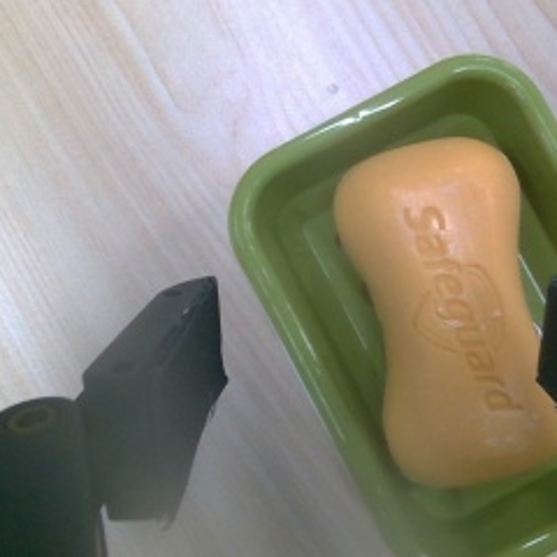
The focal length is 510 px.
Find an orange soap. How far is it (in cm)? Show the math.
Location: (476, 425)
Opposite edges: (414, 144), (486, 482)
Apparent size = √((486 - 414)² + (482 - 144)²) = 346 px
Real size ≈ 9.1 cm
Depth = focal length × real size / apparent size = 510 × 9.1 / 346 = 13.4 cm
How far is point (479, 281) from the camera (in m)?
0.13
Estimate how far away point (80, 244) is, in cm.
17.3
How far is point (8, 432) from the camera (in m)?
0.06
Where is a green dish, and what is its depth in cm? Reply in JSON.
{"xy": [521, 516], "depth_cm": 14.2}
